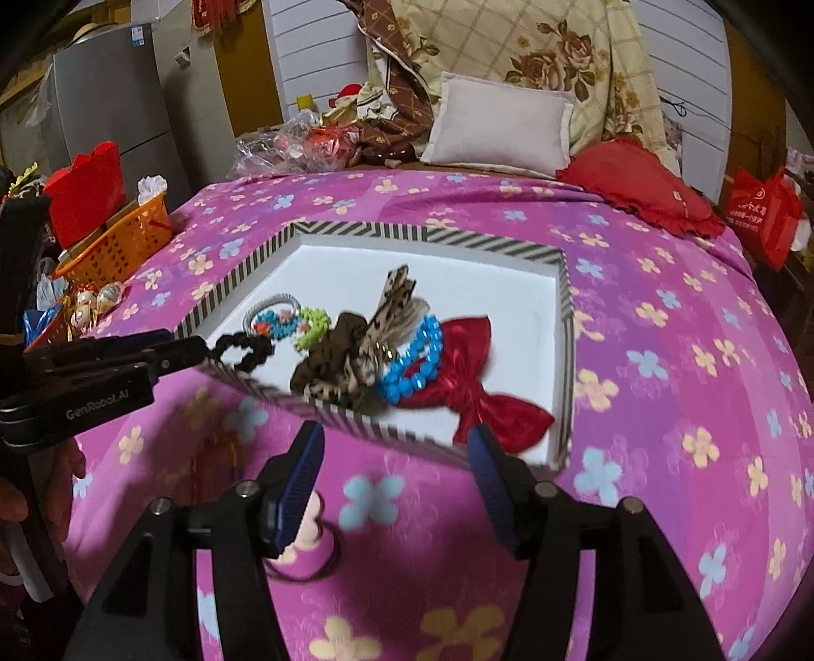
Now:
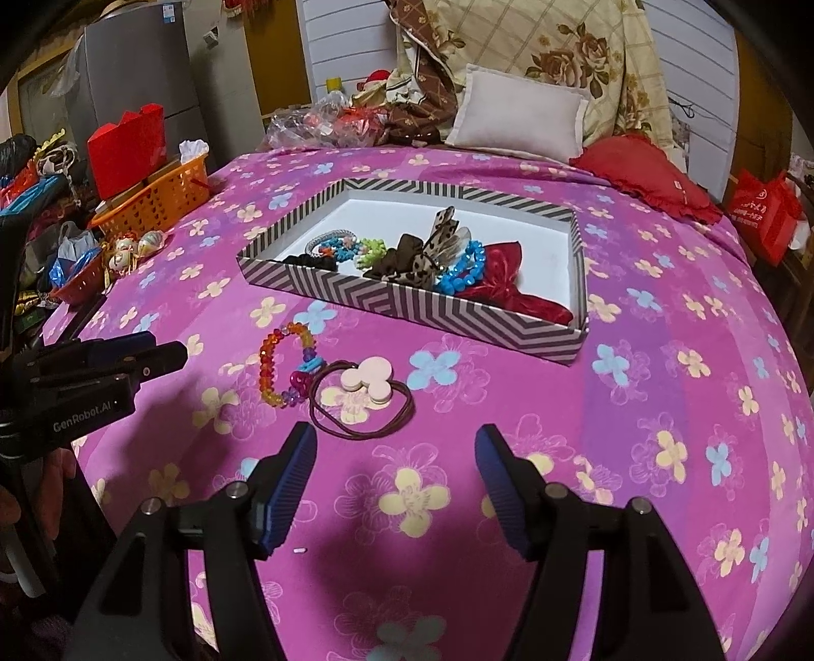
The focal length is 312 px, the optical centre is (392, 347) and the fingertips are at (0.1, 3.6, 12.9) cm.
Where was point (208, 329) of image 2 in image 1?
[148, 423]
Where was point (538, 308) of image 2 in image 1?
[509, 414]
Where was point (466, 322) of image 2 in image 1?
[409, 447]
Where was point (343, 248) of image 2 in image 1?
[280, 323]
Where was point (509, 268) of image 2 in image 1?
[474, 358]
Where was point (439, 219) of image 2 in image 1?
[389, 284]
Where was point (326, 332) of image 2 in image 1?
[255, 443]
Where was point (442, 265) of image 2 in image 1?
[390, 350]
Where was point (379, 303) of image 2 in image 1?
[308, 414]
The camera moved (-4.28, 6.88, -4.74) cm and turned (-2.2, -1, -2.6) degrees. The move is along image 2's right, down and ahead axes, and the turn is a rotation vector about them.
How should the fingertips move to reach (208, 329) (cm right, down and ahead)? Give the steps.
Match in image 1: (148, 423)
Lens distortion: too large to triangulate
Depth: about 27.2 cm
Right of the camera: about -18.4 cm
Down from the camera: about -1.8 cm
From the fingertips = (right, down, depth) - fingertips = (-18.4, -1.8, 27.2) - (0.1, 3.6, 12.9) = (-18.5, -5.4, 14.3) cm
Between the fingers? no
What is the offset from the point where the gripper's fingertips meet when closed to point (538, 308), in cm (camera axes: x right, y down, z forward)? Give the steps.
Match in image 1: (509, 414)
Lens distortion: too large to triangulate
Depth: about 22.3 cm
Right of the camera: about 11.3 cm
Down from the camera: about -3.1 cm
From the fingertips = (right, down, depth) - fingertips = (11.3, -3.1, 22.3) - (0.1, 3.6, 12.9) = (11.2, -6.7, 9.4) cm
Between the fingers? no
